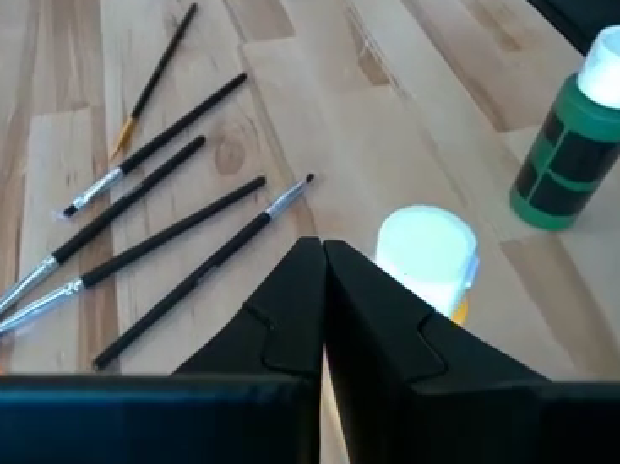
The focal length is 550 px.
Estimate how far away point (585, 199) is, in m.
0.253
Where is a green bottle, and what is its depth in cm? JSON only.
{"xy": [581, 130], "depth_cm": 22.5}
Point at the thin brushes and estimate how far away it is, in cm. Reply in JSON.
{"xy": [174, 232], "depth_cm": 26.6}
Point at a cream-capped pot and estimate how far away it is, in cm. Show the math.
Location: (424, 257)
Opposite edges: (387, 218), (474, 283)
Apparent size = √((474 − 387)² + (283 − 218)²) = 109 px
True size ≈ 2.8 cm
Distance from the camera = focal length × true size ÷ apparent size = 550 × 2.8 ÷ 109 = 14.1 cm
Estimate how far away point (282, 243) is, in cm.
26.4
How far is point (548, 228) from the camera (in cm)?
26.8
